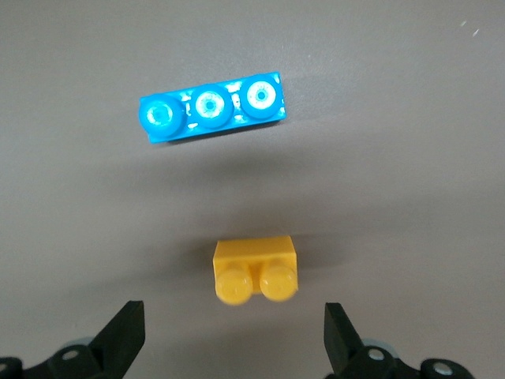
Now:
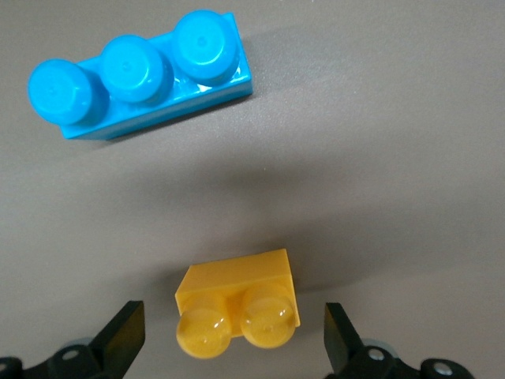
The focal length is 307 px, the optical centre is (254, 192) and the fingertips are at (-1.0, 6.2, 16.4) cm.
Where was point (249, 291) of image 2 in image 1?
[265, 262]
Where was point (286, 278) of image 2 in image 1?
[291, 256]
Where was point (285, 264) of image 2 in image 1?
[290, 246]
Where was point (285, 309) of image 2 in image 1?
[291, 276]
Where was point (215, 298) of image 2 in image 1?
[241, 264]
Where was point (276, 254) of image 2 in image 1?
[284, 239]
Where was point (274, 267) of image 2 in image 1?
[282, 247]
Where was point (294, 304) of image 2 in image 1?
[296, 274]
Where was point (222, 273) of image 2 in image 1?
[245, 248]
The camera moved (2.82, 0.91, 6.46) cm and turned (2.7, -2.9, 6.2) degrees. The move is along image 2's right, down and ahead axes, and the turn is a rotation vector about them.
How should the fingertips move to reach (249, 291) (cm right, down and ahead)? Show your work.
In image 1: (265, 262)
Lens distortion: small
With the camera's turn undone = (265, 262) rotated by (-2.7, 2.9, -6.2) degrees = (289, 275)
Parallax in x = 289 - 249 = 40 px
Pixels from centre = 289 - 254 = 35 px
Depth = (focal length * move right - pixels from centre * move ahead) / parallax = (307 * 2.82 - 35 * 6.46) / 40 = (865.74 - 226.1) / 40 = 639.64 / 40 = 16.0 cm
Right of the camera = (x - centre x) * depth / focal length = (249 - 254) * 16.0 / 307 = -0.3 cm
Down from the camera = (y - centre y) * depth / focal length = (291 - 192) * 16.0 / 307 = 5.2 cm
Offset = (right, down, depth) - fingertips = (-0.3, 5.2, 16.0) - (-1.0, 6.2, 16.4) = (0.7, -1.0, -0.4) cm
Between the fingers? maybe
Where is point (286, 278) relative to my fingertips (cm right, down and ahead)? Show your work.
In image 1: (291, 256)
Lens distortion: small
With the camera's turn undone = (291, 256) rotated by (-2.7, 2.9, -6.2) degrees = (315, 266)
Parallax in x = 315 - 286 = 29 px
Pixels from centre = 315 - 254 = 61 px
Depth = (focal length * move right - pixels from centre * move ahead) / parallax = (307 * 2.82 - 61 * 6.46) / 29 = (865.74 - 394.06) / 29 = 471.68 / 29 = 16.3 cm
Right of the camera = (x - centre x) * depth / focal length = (286 - 254) * 16.3 / 307 = 1.7 cm
Down from the camera = (y - centre y) * depth / focal length = (278 - 192) * 16.3 / 307 = 4.6 cm
Offset = (right, down, depth) - fingertips = (1.7, 4.6, 16.3) - (-1.0, 6.2, 16.4) = (2.7, -1.6, -0.1) cm
Between the fingers? maybe
